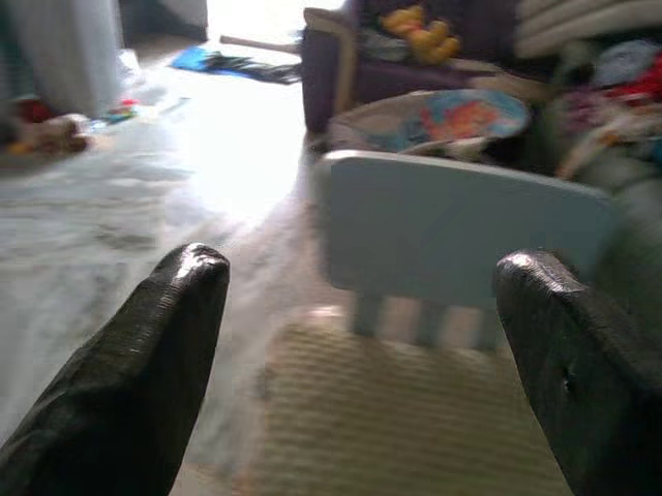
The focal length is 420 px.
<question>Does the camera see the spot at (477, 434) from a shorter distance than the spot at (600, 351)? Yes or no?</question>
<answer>no</answer>
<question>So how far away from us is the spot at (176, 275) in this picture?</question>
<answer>around 0.082 metres</answer>
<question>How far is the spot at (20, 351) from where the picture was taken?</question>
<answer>around 0.933 metres</answer>
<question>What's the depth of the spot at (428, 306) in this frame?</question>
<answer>around 0.595 metres</answer>
